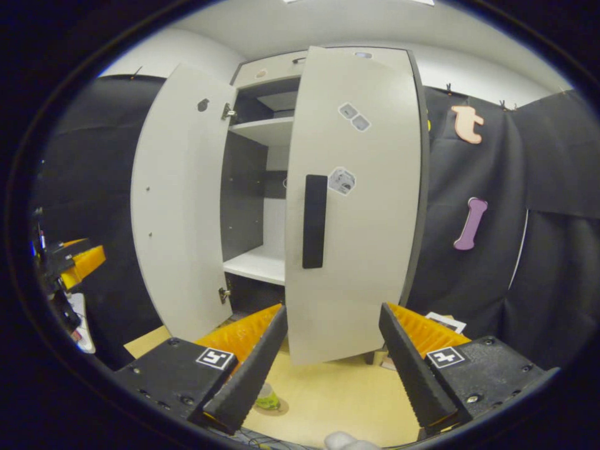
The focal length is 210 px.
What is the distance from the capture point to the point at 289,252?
309 millimetres

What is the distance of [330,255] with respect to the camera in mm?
324

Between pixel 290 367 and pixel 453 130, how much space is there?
4.347 feet

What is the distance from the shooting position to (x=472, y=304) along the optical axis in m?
0.684

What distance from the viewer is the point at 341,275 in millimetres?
334

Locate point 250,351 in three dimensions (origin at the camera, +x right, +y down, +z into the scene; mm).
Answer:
(-31, 79, 89)

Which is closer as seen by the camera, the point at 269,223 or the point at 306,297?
the point at 306,297

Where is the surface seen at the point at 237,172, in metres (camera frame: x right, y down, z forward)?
(-0.194, -0.180, 0.567)

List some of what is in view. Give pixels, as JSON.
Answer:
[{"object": "coaster", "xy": [278, 412]}]

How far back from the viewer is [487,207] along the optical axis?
0.620m

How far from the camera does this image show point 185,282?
0.406 metres

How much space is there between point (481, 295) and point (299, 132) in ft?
3.843

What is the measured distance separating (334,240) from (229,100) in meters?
0.526

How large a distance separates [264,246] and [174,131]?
1.763ft

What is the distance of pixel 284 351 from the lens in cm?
57.5

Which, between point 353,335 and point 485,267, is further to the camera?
point 485,267

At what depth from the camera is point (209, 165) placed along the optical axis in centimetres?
45.7
